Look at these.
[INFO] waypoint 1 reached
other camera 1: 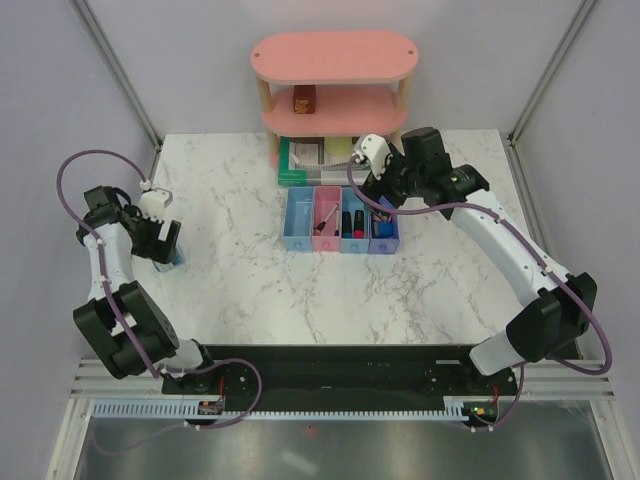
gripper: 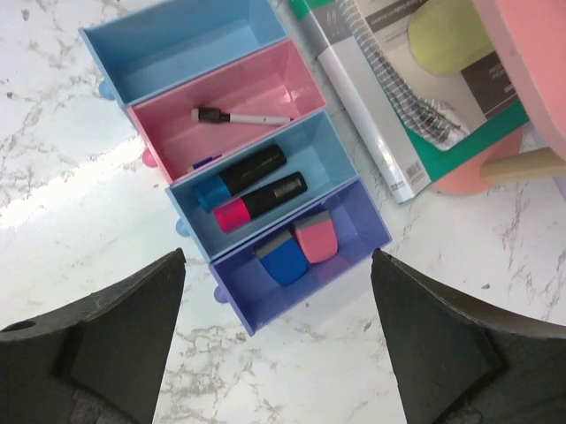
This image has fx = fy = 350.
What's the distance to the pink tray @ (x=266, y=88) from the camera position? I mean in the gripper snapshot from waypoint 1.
15.4 inches
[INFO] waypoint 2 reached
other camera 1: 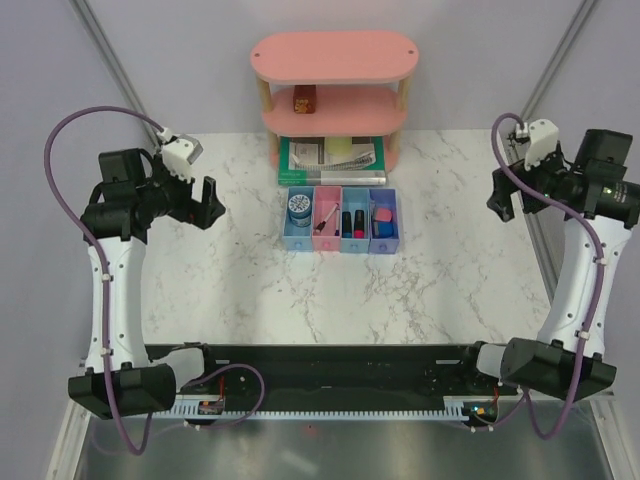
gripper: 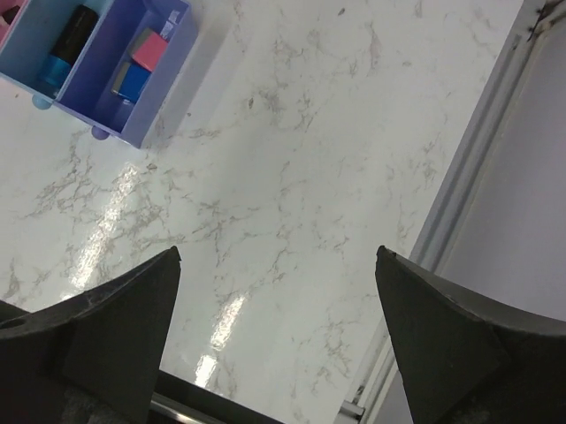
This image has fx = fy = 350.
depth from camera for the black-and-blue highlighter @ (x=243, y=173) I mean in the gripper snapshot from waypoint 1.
14.4 inches
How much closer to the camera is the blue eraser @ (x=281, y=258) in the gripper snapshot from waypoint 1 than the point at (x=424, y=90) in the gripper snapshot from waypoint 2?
4.0 inches
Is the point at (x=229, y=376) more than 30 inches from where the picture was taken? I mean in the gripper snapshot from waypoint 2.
No
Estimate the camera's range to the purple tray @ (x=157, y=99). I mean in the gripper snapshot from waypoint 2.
16.5 inches
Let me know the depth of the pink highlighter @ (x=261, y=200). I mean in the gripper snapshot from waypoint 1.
14.5 inches
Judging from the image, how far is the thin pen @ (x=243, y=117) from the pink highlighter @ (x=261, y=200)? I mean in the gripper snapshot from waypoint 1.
3.6 inches
